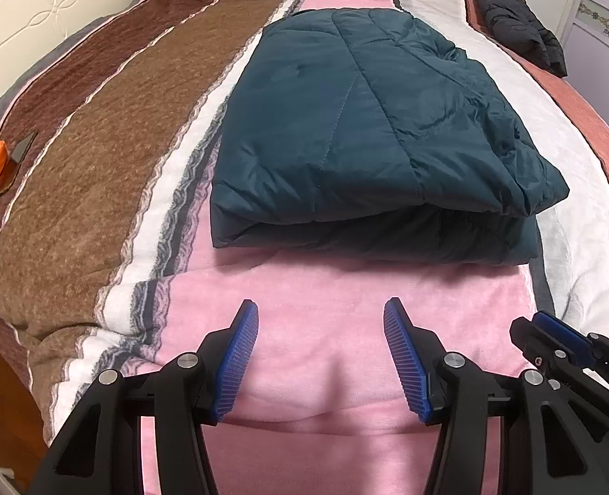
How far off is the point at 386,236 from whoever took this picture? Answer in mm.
197
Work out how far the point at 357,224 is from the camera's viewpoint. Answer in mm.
192
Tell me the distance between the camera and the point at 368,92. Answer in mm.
160
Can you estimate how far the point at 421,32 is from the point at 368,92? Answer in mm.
149
